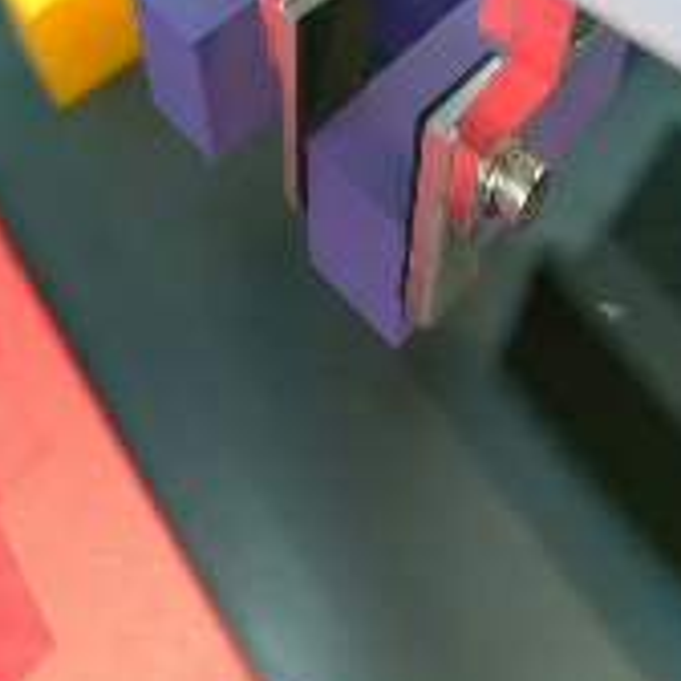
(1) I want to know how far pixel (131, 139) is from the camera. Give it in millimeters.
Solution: Approximately 264 mm
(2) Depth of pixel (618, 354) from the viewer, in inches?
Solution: Approximately 7.1 in
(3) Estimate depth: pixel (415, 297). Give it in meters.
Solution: Approximately 0.133 m
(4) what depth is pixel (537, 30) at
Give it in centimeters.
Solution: Approximately 9.6 cm
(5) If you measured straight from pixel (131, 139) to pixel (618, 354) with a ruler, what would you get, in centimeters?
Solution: Approximately 19.7 cm
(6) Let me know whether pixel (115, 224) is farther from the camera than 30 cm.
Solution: No
